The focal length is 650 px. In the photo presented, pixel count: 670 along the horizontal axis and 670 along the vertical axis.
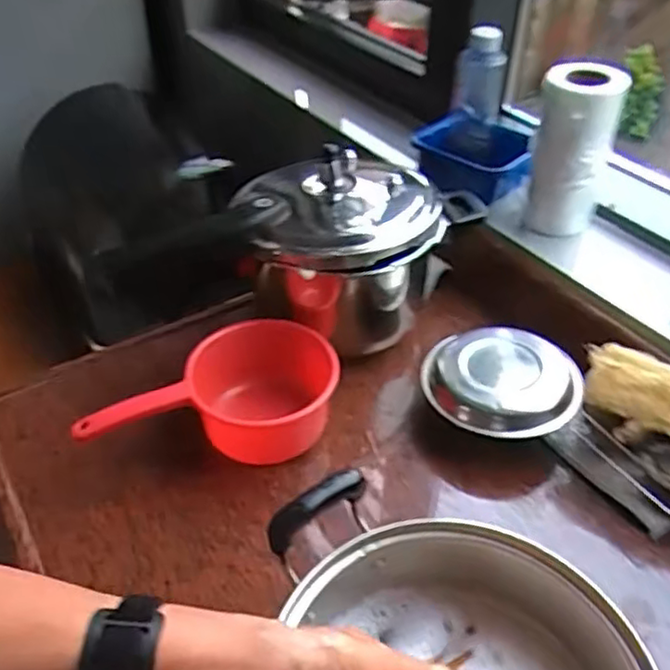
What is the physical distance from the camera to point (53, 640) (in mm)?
316

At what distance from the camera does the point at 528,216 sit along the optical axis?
2.655 ft

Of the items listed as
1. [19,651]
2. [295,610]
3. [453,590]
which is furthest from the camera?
[453,590]

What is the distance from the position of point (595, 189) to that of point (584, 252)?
0.084 metres

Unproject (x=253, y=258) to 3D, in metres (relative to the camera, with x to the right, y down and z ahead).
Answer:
(-0.082, -0.077, 0.659)

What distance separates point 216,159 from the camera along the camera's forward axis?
41.39 inches

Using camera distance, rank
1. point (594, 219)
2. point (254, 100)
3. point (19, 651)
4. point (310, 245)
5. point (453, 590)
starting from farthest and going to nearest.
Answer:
point (254, 100) > point (594, 219) > point (310, 245) > point (453, 590) > point (19, 651)

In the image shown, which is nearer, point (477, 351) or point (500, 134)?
point (477, 351)

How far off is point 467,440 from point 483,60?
1.501ft

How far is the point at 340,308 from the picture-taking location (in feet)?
2.576

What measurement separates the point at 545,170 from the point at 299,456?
431 mm

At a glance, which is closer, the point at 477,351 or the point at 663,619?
the point at 663,619

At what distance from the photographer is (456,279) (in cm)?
85.8

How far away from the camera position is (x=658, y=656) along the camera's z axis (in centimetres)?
50.3

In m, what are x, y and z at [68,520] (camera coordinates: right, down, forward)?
(-0.242, 0.169, 0.596)

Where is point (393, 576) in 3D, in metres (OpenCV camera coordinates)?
(0.043, 0.176, 0.475)

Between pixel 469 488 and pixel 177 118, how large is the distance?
887 mm

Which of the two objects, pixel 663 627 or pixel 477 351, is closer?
pixel 663 627

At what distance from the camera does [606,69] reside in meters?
0.685

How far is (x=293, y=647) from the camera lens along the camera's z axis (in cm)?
33.7

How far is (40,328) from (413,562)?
143.2 centimetres

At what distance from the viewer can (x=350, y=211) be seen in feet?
2.395

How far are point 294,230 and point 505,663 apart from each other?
1.319 ft
